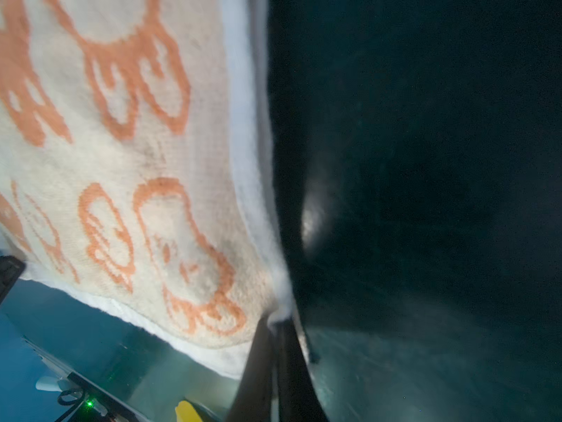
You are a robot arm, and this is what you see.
Query: Is it more than 6 inches from the camera to the cloth located at (x=113, y=164)?
[A] Yes
[B] No
Result: B
Query: Is it more than 2 inches from the camera to the point at (x=219, y=369)?
[A] Yes
[B] No
Result: A
Query: Is it more than 2 inches from the camera to the point at (x=378, y=226)?
[A] No
[B] Yes
Result: B
